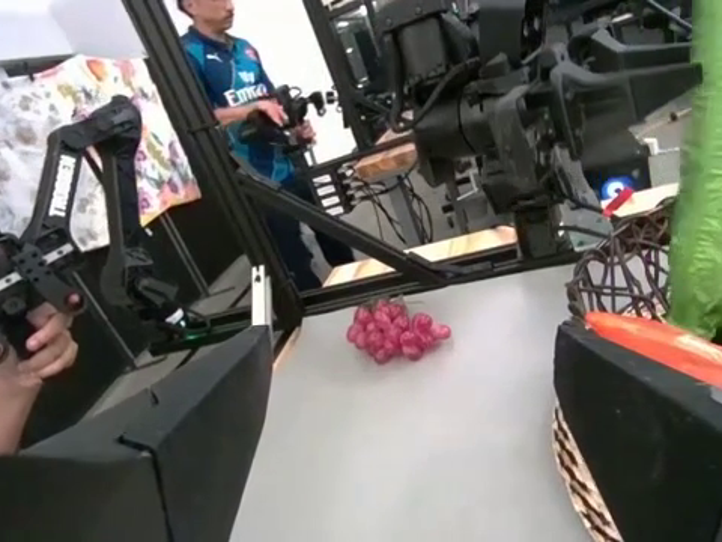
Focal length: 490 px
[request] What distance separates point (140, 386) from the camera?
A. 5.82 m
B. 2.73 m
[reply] B
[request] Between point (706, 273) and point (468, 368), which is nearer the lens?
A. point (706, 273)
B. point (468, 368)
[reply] A
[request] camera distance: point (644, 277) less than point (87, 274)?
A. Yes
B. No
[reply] A
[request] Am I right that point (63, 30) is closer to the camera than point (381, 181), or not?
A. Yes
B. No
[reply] B
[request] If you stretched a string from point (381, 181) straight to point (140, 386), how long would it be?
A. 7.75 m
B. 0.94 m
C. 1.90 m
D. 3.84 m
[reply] C
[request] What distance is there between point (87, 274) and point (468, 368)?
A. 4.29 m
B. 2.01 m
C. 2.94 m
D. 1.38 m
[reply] C
